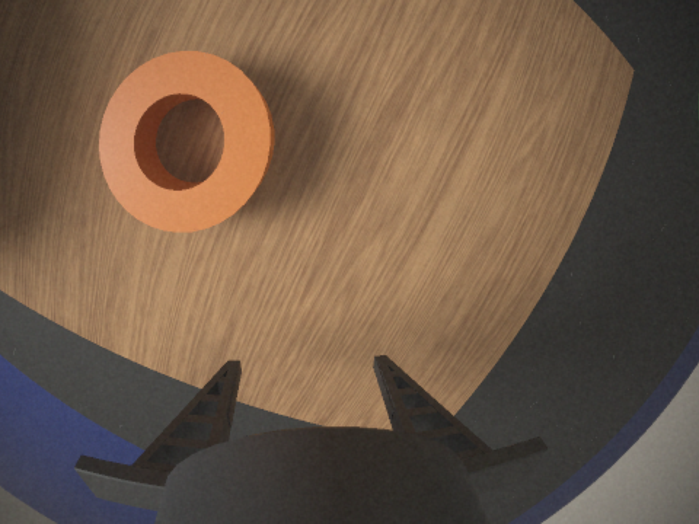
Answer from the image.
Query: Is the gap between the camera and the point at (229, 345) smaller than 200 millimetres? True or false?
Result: True.
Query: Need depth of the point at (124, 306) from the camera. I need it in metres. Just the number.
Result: 0.127
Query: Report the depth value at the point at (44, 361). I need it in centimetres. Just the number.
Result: 13.2
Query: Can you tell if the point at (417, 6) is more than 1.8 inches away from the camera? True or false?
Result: True.
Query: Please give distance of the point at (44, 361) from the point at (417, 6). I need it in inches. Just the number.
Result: 10.4
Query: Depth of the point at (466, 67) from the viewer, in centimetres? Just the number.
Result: 11.2
